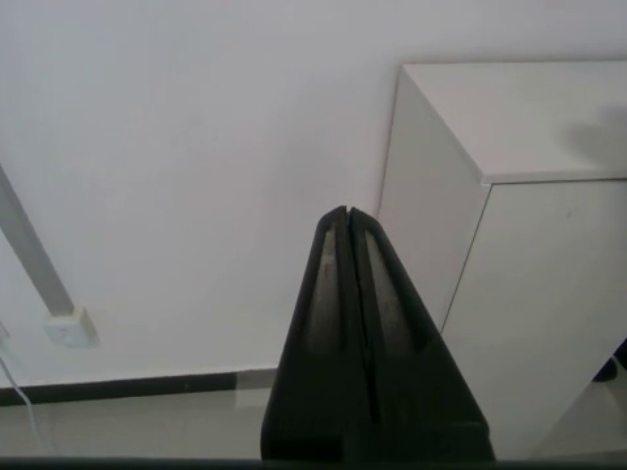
From this vantage point, how far off is the cabinet at (550, 118)? Use inches. Maybe 15.6 in.
From the cabinet at (550, 118), how far is the surface at (227, 179)? Use inches. Roughly 16.1 in in a straight line.
Find the distance between the surface at (566, 81) and the camera. Use inches. Approximately 18.6 in.
For this image, determine the depth of the surface at (332, 31). Use inches. Its depth is about 19.9 in.
Report the depth value at the surface at (227, 179). Use inches. About 24.2 in.
Depth check: which is nearer the camera, the surface at (605, 169) or the surface at (37, 184)? That's the surface at (605, 169).
What's the distance from my viewpoint to the surface at (598, 217)? Use inches. Somewhere near 13.9 in.
Not the pixel distance, the real one: how far is the surface at (598, 217) from the surface at (566, 81)? Use inches. Straight line: 7.9 in.
